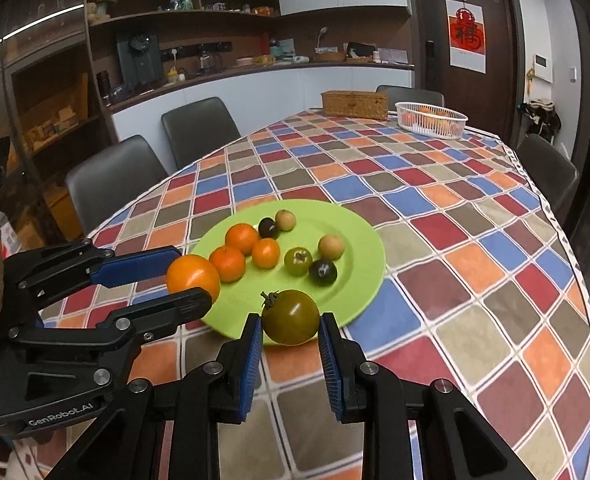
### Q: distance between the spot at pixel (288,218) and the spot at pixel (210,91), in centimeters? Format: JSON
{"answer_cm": 120.0}

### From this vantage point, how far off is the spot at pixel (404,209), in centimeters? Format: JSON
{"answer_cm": 35.5}

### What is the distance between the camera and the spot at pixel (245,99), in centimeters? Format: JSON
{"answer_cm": 135.6}

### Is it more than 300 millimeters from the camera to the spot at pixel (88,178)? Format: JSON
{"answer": true}

